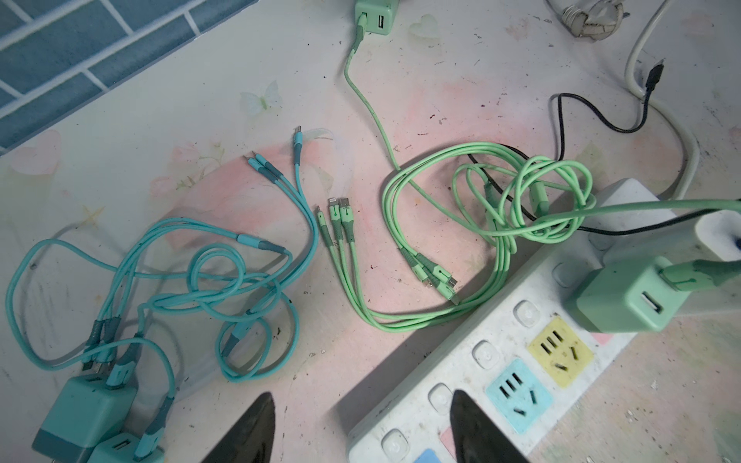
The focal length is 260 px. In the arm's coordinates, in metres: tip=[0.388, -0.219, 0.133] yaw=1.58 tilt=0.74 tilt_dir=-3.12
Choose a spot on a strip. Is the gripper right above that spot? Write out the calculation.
Strip: at (441, 361)
Spot straight below the gripper: (359, 363)
Offset right in the picture ≈ 0.058 m
Offset up in the picture ≈ 0.003 m
Picture right, in the arm's axes = (cos(yaw), sin(yaw)) = (cos(1.58), sin(1.58)) = (-0.009, 1.000)
Picture up, in the arm's axes = (-sin(yaw), cos(yaw)) = (-1.000, -0.009)
Move = offset right × picture right + offset up × picture up = 0.058 × (-0.009, 1.000) + 0.003 × (-1.000, -0.009) = (-0.004, 0.058) m
New position = tip + move = (0.388, -0.219) + (-0.004, 0.058) = (0.384, -0.161) m
Length of the move = √((-0.004)² + 0.058²) = 0.058 m
Lined up (within 0.02 m)? 0.058 ≥ 0.02, so no
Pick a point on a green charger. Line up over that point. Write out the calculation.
Green charger: at (626, 300)
Spot straight below the gripper: (359, 363)
Offset right in the picture ≈ 0.151 m
Offset up in the picture ≈ 0.038 m
Picture right, in the arm's axes = (cos(yaw), sin(yaw)) = (cos(1.58), sin(1.58)) = (-0.009, 1.000)
Picture up, in the arm's axes = (-sin(yaw), cos(yaw)) = (-1.000, -0.009)
Move = offset right × picture right + offset up × picture up = 0.151 × (-0.009, 1.000) + 0.038 × (-1.000, -0.009) = (-0.039, 0.151) m
New position = tip + move = (0.388, -0.219) + (-0.039, 0.151) = (0.349, -0.068) m
Length of the move = √((-0.039)² + 0.151²) = 0.156 m
Lined up before moving (within 0.02 m)? 0.156 ≥ 0.02, so no
